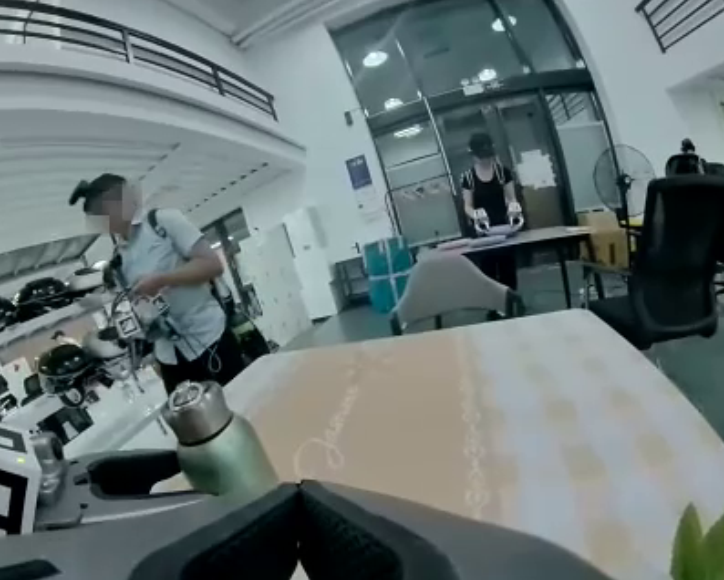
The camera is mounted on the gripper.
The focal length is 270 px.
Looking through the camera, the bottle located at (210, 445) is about 16 cm away.
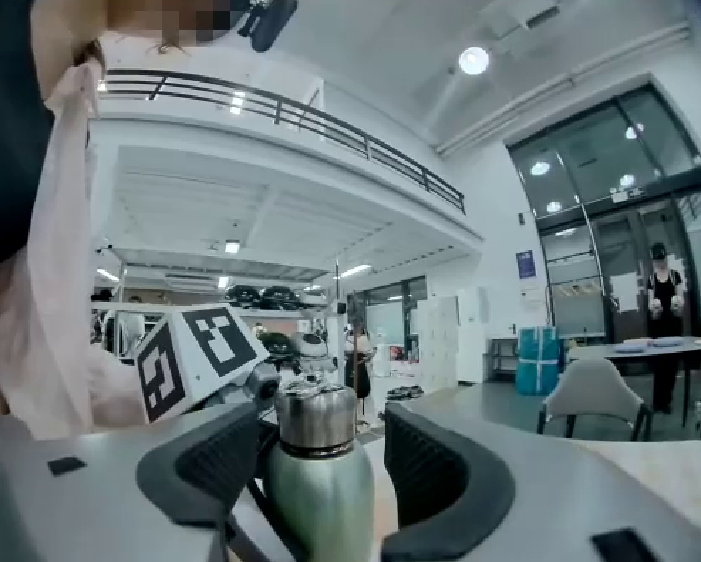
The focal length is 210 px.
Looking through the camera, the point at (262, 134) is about 167 cm away.
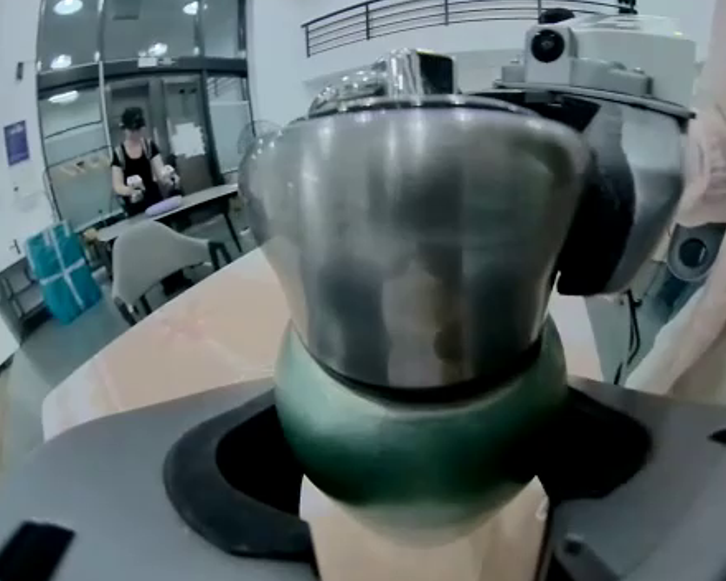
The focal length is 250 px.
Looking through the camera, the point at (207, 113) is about 344 cm away.
